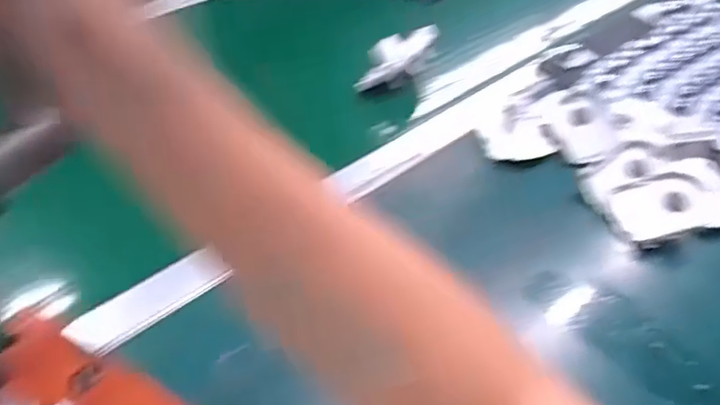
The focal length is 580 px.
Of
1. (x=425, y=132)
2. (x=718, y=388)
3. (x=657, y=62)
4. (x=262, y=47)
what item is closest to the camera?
(x=718, y=388)

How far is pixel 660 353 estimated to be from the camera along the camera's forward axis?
18.04 inches

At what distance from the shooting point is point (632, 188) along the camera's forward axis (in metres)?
0.562

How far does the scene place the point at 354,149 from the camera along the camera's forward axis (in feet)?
2.702

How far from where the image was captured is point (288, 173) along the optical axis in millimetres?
227

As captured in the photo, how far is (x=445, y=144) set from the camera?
2.052ft

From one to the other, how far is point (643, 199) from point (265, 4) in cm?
54.7

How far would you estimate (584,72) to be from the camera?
0.719m

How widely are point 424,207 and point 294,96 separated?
315 mm

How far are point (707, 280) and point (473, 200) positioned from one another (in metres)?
0.226

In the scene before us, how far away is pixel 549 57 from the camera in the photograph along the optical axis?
29.49 inches

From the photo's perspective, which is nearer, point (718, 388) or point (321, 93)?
point (718, 388)

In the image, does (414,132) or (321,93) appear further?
(321,93)

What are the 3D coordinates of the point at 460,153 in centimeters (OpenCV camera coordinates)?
(10.7, -5.2, 61.7)

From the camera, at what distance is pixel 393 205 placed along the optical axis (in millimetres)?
590

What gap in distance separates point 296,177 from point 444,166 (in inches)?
15.74

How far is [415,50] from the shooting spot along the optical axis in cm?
67.0

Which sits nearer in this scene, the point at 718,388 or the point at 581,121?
the point at 718,388

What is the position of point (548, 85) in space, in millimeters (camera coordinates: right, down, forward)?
(232, -144, 710)

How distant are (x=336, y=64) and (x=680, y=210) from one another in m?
0.483

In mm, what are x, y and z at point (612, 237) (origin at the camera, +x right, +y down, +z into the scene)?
(240, 33, 548)

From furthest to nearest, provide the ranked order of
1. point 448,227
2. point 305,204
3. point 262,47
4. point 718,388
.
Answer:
point 262,47 → point 448,227 → point 718,388 → point 305,204

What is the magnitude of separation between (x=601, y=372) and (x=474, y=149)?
25.6 cm
